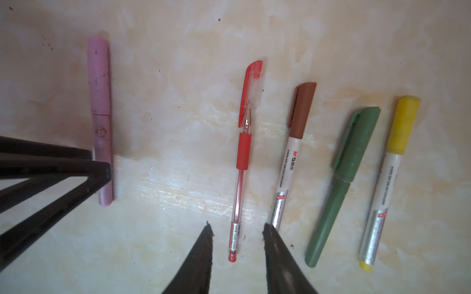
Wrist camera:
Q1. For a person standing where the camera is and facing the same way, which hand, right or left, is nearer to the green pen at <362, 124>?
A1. right

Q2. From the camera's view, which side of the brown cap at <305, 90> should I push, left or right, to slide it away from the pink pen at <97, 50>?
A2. left

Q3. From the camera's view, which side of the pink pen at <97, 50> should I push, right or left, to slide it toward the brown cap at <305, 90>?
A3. left

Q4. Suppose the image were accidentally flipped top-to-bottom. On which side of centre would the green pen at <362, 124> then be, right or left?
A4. right

